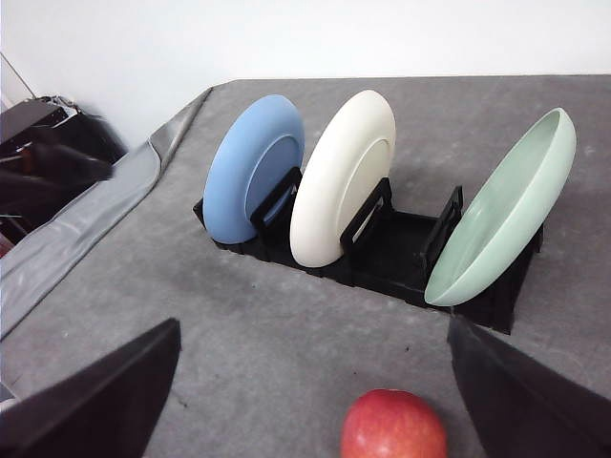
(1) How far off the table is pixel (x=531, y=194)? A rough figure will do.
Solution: 17 cm
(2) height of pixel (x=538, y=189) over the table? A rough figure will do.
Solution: 17 cm
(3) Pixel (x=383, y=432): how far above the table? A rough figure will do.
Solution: 8 cm
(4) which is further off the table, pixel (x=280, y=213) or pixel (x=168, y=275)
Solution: Pixel (x=280, y=213)
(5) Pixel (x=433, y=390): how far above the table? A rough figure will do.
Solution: 0 cm
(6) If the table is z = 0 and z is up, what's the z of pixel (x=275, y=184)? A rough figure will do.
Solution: 8 cm
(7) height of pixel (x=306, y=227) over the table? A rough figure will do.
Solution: 12 cm
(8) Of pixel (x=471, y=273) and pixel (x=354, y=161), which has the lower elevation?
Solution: Pixel (x=471, y=273)
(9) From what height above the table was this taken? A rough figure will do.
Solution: 38 cm
